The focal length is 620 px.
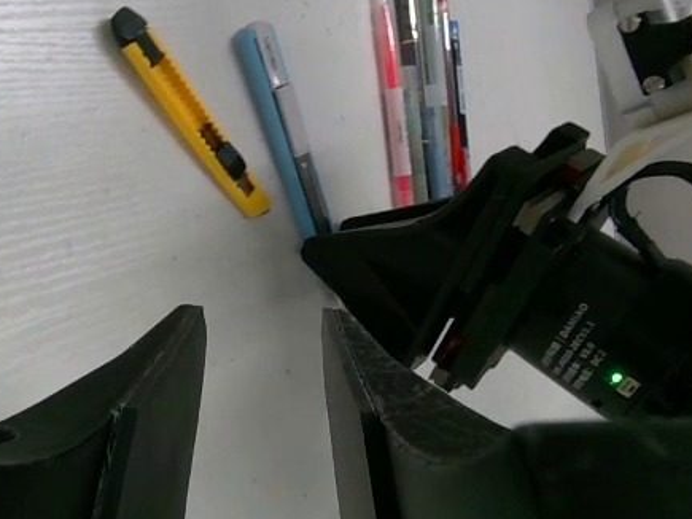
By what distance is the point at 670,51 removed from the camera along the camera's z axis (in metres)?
0.191

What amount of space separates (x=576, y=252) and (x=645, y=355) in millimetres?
41

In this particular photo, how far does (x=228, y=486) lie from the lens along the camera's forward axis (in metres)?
0.268

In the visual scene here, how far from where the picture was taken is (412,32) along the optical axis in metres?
0.359

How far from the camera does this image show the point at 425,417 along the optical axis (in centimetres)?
8.2

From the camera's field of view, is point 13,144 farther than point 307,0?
No

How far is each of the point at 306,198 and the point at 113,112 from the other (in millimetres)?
101

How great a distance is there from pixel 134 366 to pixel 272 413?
0.195 m

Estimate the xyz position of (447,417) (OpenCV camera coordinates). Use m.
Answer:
(0.013, 0.020, 0.082)

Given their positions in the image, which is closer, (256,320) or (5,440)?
(5,440)

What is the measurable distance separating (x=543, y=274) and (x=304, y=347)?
127mm

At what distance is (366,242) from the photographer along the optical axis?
0.876 feet

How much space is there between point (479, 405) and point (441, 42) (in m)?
0.236

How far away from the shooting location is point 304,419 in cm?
30.4

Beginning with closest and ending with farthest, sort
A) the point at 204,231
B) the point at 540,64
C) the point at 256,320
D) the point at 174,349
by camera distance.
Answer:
the point at 174,349 → the point at 204,231 → the point at 256,320 → the point at 540,64

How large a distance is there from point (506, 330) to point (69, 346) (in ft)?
0.519

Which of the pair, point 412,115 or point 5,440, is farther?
point 412,115

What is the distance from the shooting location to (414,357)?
10.25 inches

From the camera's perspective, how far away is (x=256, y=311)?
0.920 feet

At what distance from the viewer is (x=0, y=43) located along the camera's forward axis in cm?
19.4

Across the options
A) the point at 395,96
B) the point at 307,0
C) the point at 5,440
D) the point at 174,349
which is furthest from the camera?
the point at 395,96

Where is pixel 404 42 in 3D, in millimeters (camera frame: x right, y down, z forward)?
(33, -124, 357)

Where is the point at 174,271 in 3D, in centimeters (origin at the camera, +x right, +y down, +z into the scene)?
(-6.9, 0.5, 24.6)
